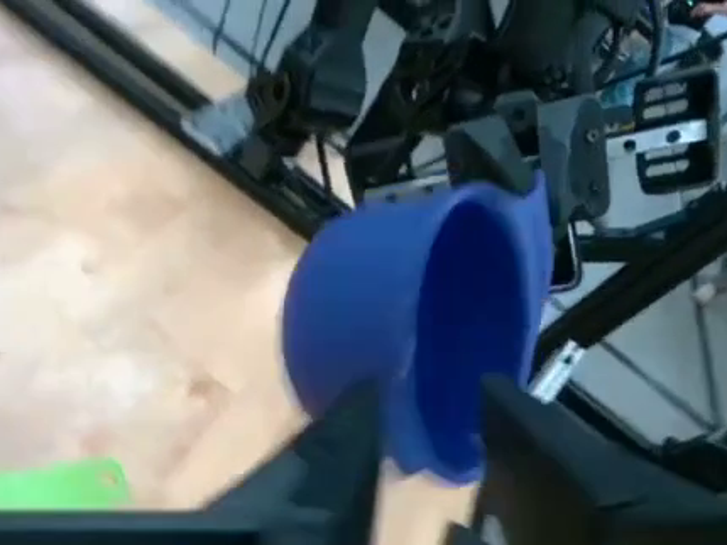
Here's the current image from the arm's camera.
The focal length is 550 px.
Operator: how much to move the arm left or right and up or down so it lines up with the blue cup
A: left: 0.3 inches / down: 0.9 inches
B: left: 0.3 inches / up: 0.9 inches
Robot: B
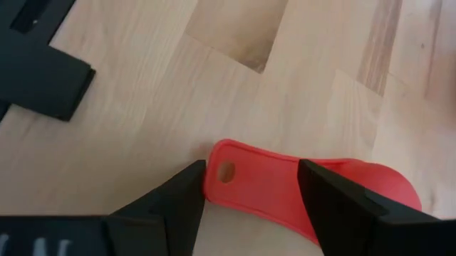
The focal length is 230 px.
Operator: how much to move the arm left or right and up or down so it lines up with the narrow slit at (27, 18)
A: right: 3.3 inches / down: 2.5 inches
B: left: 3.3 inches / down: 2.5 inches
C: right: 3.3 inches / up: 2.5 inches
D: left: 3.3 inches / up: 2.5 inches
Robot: D
